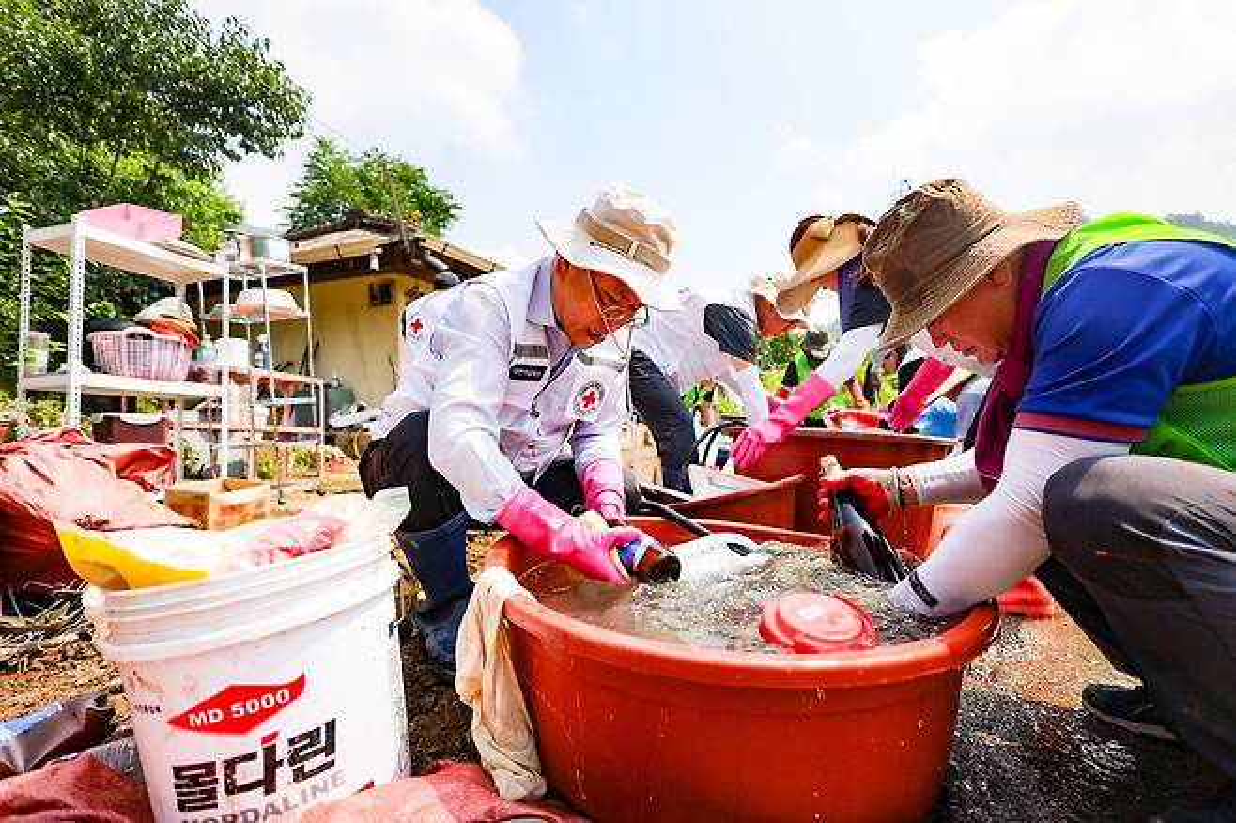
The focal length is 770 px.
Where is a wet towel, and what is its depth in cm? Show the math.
Pixel: (496, 690)
Opposite edges: (481, 574), (513, 799)
Size in the image = sqrt((513 - 481)^2 + (799 - 574)^2) = 227 px
Real size ≈ 33.8 cm
Depth = focal length * real size / size in the image = 770 * 33.8 / 227 = 114.7 cm
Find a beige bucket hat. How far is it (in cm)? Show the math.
Pixel: (947, 248)
Opposite edges: (876, 284), (1071, 201)
Size in the image = sqrt((1071 - 876)^2 + (284 - 201)^2) = 212 px
Real size ≈ 32.8 cm
Depth = focal length * real size / size in the image = 770 * 32.8 / 212 = 119.1 cm
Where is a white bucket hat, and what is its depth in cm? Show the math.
Pixel: (620, 243)
Opposite edges: (538, 220), (680, 303)
Size in the image = sqrt((680 - 538)^2 + (303 - 220)^2) = 164 px
Real size ≈ 32.0 cm
Depth = focal length * real size / size in the image = 770 * 32.0 / 164 = 150.2 cm
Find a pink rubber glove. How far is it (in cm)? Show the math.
Pixel: (564, 536)
Opposite edges: (502, 508), (626, 579)
Size in the image = sqrt((626 - 502)^2 + (579 - 508)^2) = 143 px
Real size ≈ 24.4 cm
Depth = focal length * real size / size in the image = 770 * 24.4 / 143 = 131.4 cm
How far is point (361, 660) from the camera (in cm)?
102.7
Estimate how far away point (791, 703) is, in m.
0.943
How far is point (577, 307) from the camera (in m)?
1.534
